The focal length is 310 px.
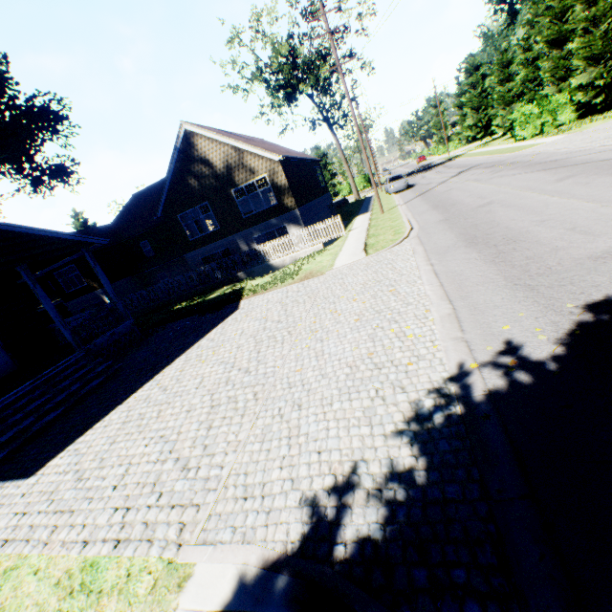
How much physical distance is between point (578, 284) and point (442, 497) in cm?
458

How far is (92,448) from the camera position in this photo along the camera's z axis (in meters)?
6.44

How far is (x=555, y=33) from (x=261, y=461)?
150ft

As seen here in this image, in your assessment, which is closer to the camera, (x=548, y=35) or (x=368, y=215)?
(x=368, y=215)

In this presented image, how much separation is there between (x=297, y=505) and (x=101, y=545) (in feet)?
9.18

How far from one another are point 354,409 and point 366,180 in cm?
5923

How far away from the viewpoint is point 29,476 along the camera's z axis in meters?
6.39

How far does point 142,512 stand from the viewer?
4250 millimetres

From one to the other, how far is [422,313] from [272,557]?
4.85m

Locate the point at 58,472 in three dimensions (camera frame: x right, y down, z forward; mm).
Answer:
(-4907, 3312, 6074)

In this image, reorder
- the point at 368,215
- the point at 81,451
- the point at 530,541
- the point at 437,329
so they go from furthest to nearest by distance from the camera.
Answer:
the point at 368,215 → the point at 81,451 → the point at 437,329 → the point at 530,541

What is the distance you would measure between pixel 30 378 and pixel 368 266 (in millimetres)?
12422

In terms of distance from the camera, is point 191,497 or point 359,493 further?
point 191,497

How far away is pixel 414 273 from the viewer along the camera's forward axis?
28.0ft

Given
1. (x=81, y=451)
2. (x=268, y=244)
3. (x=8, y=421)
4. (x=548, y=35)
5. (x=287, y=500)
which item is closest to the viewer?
(x=287, y=500)

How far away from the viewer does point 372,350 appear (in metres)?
5.64

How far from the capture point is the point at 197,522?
3742 mm

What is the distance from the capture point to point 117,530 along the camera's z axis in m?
4.12

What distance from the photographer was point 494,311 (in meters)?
5.38

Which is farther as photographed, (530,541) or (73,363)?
(73,363)

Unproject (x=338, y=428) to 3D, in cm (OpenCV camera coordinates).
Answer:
(44, 168, 418)

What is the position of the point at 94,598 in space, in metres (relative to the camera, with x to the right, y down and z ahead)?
(-2.33, 3.21, 3.36)

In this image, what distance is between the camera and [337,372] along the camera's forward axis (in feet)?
17.9
